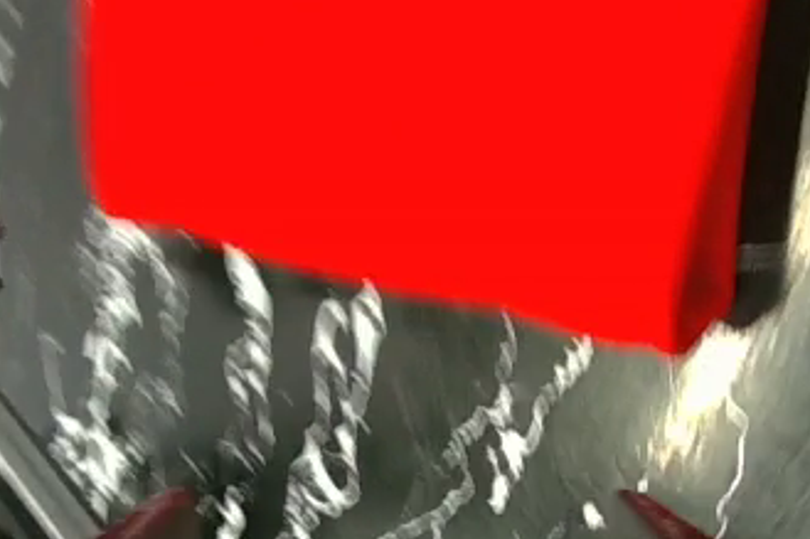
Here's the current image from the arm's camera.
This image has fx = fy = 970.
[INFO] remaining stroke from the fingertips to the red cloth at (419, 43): 0.154 meters.
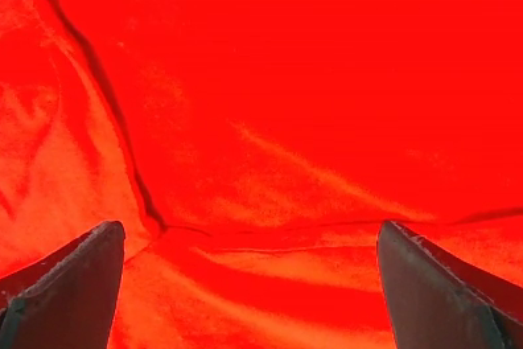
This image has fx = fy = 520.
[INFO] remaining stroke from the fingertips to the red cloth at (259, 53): 0.113 meters.
